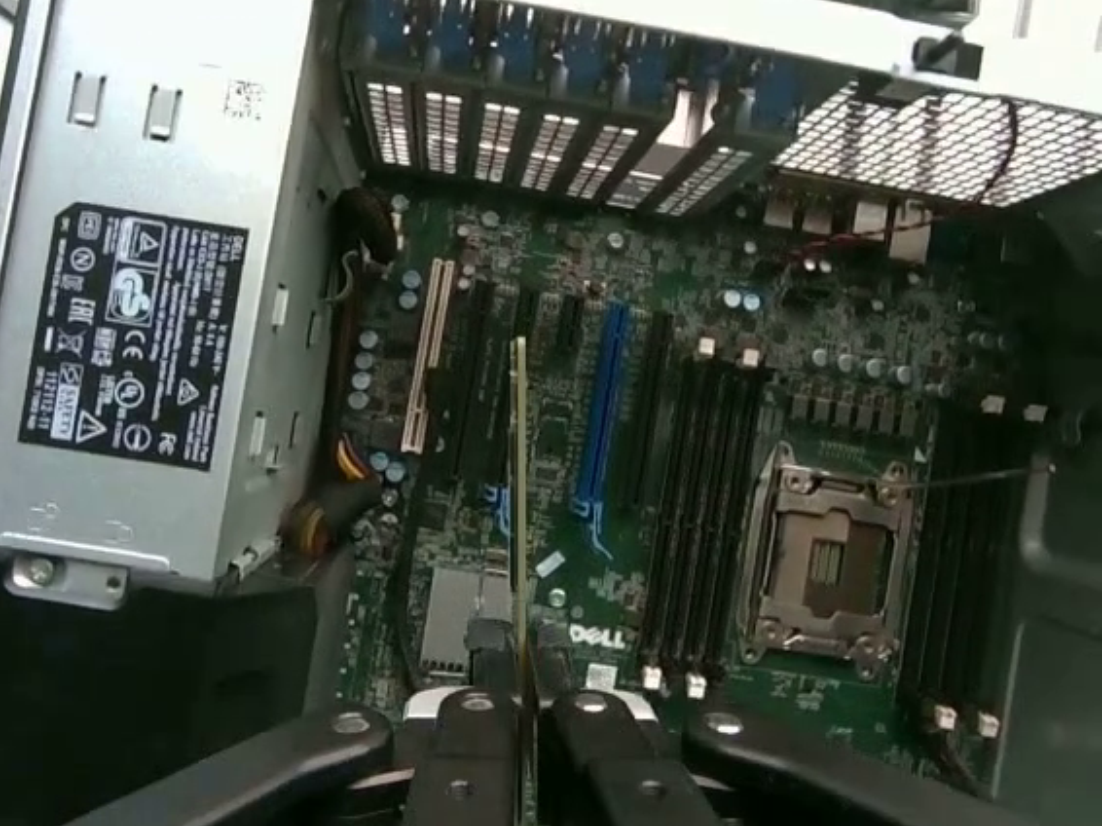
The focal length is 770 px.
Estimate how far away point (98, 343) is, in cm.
20.0
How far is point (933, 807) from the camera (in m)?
0.08
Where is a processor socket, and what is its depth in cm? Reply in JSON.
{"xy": [826, 534], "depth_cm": 35.4}
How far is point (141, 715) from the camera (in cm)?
19.6
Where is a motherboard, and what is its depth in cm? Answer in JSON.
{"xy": [762, 398], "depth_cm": 35.3}
